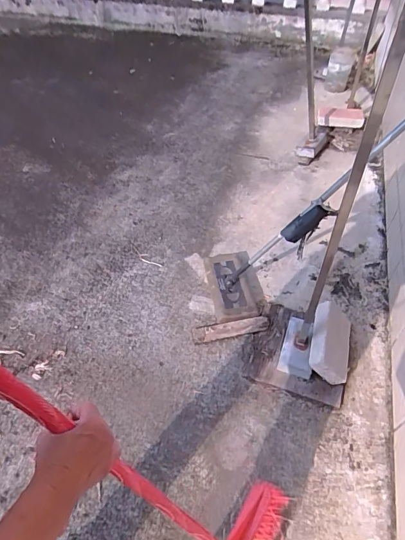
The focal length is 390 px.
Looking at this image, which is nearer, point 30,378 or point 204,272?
point 30,378

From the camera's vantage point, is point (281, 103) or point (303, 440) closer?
point (303, 440)

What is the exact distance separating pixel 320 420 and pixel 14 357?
95.2cm

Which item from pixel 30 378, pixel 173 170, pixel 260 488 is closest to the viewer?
pixel 260 488

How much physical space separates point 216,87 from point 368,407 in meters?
2.221

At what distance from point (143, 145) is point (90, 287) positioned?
1.015 meters

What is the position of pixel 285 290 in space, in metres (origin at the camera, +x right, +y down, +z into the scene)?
(0.297, 0.075, 1.414)

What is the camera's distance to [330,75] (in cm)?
237.0

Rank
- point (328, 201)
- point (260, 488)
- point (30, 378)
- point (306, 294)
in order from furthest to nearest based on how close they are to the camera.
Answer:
point (306, 294) → point (30, 378) → point (328, 201) → point (260, 488)

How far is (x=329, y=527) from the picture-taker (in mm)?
940

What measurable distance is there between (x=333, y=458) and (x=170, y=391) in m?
0.483

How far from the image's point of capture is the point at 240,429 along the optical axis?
1100 millimetres

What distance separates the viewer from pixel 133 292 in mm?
1428

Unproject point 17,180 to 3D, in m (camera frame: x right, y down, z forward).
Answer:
(-0.923, -0.446, 1.954)

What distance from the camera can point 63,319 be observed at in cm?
135.7

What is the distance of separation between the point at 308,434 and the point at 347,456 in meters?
0.109

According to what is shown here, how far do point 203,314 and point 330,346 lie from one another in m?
0.424

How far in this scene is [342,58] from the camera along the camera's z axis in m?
2.375

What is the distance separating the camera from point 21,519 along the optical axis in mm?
339

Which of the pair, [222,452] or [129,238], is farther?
[129,238]

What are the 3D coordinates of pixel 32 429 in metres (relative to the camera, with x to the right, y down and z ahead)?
(-0.474, 0.443, 1.094)

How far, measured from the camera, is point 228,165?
191.0 cm

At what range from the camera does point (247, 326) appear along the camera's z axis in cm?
128.8
